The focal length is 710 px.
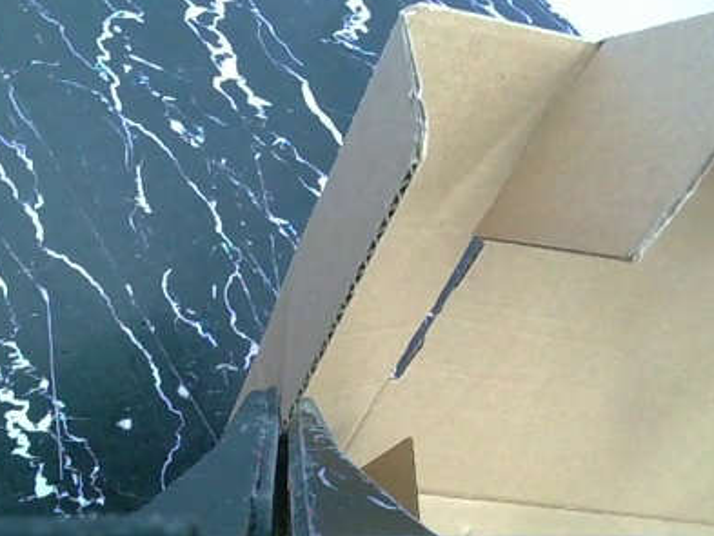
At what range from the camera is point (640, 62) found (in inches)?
6.52

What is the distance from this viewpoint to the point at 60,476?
0.739 ft

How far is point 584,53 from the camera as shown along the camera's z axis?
0.586ft

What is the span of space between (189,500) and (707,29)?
13.6 centimetres

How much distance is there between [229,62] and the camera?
1.311ft

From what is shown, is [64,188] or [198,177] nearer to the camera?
[64,188]

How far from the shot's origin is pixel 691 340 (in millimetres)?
251

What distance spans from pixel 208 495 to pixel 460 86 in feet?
0.377

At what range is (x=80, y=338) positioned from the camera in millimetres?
259

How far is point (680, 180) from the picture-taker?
14.1 centimetres

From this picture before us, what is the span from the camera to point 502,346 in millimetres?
237

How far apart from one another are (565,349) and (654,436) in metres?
0.070

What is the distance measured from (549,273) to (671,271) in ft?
0.132

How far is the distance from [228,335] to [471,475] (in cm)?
11.3

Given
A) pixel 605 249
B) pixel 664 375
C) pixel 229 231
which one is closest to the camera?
pixel 605 249

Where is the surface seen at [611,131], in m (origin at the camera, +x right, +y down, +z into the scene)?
(0.056, -0.030, 0.165)

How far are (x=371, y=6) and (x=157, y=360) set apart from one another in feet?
1.107

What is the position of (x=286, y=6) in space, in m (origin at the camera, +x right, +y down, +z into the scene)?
(-0.046, -0.165, 0.459)

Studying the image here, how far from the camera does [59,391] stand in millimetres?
242

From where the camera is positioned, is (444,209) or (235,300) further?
(235,300)

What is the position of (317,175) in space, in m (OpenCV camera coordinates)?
(-0.022, -0.048, 0.378)

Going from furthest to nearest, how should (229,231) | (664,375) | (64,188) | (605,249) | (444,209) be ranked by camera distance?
(229,231), (64,188), (664,375), (444,209), (605,249)

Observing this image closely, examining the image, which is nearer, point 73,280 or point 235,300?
point 73,280
